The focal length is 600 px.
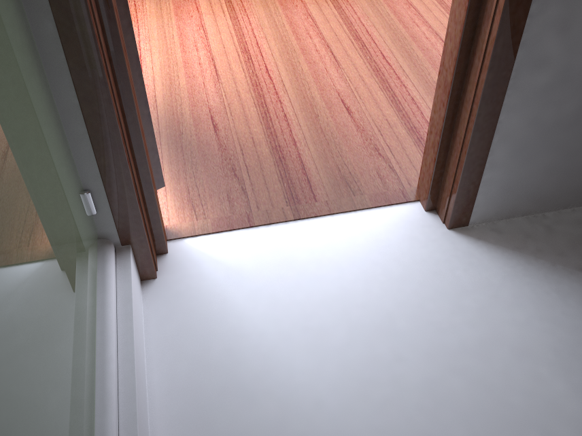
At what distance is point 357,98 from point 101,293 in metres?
1.13

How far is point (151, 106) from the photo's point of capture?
197cm

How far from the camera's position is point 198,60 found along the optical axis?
7.14ft

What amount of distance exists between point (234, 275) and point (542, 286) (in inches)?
29.0

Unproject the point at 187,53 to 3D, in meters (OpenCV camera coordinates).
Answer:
(-0.38, -0.61, 2.22)

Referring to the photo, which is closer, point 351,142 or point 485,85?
point 485,85

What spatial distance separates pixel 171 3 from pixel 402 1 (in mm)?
962

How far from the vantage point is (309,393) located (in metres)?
1.24

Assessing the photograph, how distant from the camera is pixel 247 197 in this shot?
1.66 meters

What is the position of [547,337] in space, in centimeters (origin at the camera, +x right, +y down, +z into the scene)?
(57, 26, 133)

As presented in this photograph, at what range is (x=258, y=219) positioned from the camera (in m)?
1.60

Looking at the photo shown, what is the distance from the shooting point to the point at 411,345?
1.32m

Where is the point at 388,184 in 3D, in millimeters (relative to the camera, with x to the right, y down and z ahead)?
(274, -95, 1691)

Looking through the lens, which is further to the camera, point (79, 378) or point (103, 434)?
point (103, 434)

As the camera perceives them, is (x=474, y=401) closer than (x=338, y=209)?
Yes

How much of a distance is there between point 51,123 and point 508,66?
0.90 meters

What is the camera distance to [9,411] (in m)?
0.62

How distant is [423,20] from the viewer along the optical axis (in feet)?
7.87

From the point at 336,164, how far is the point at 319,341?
609mm

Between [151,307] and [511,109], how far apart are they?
0.93 meters

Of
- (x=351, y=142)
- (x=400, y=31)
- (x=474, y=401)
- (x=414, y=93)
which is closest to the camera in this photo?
(x=474, y=401)

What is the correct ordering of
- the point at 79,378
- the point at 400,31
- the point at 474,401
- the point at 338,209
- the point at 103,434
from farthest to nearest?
the point at 400,31 → the point at 338,209 → the point at 474,401 → the point at 103,434 → the point at 79,378

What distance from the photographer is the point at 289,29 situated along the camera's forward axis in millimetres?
2345
